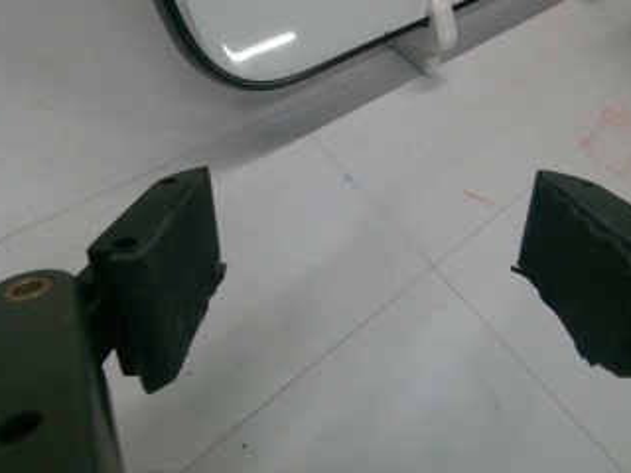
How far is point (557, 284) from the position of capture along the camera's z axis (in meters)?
0.09

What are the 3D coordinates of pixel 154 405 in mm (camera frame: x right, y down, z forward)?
(-46, 49, 127)

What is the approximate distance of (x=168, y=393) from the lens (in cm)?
12.9

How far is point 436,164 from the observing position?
0.611ft

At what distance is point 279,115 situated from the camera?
0.19m

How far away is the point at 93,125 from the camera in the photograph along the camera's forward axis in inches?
6.84

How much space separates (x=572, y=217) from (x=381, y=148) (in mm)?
111

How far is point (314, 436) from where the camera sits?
12.7 centimetres

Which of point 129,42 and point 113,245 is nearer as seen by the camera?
point 113,245

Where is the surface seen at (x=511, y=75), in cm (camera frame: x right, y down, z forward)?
(10.6, -8.7, 22.4)

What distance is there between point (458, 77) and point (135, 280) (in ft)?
0.65

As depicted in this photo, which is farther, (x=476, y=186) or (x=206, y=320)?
(x=476, y=186)

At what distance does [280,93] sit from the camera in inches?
7.66

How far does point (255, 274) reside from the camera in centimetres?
15.1

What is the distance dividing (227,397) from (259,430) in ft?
0.04

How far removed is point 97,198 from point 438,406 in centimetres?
13.8

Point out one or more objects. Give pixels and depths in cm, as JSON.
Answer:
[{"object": "white counter", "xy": [399, 373], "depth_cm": 13.9}, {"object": "whiteboard", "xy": [271, 36], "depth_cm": 15.3}]

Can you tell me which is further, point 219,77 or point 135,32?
point 135,32
